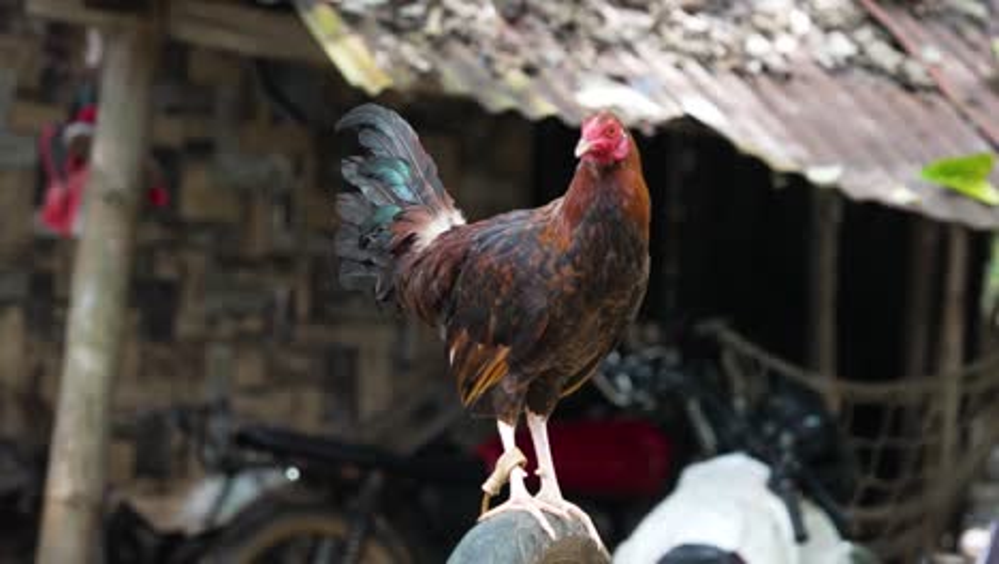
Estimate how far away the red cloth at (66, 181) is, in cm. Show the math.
Opposite edges: (54, 141), (52, 232)
True size: about 32.6 cm
Size in pixels = sqrt((54 - 52)^2 + (232 - 141)^2) = 91 px
Focal length: about 1670 px
Distance from the camera = focal length * true size / size in pixels = 1670 * 32.6 / 91 = 598.3 cm
